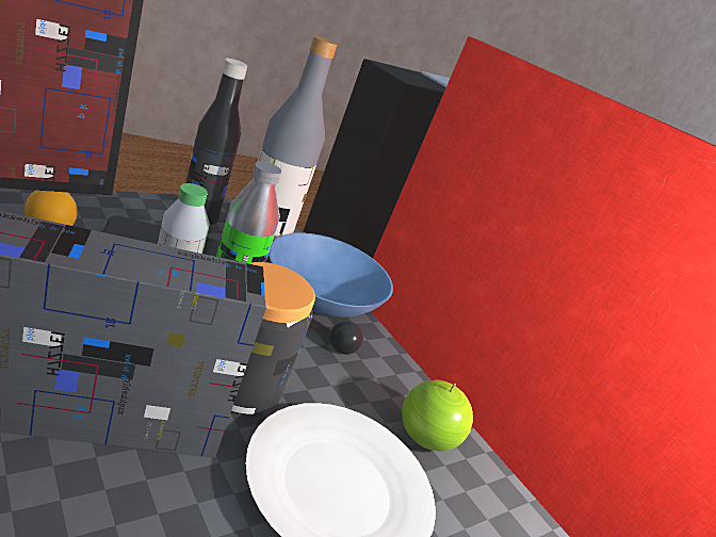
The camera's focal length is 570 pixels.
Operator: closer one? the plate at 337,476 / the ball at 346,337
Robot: That's the plate.
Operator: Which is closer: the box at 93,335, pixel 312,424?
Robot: The box at 93,335, I think.
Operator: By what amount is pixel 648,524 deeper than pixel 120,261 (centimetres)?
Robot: by 41.4 cm
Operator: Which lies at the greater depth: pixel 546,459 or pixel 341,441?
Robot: Pixel 546,459 is deeper.
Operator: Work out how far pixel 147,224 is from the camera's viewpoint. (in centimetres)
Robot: 75.7 cm from the camera.
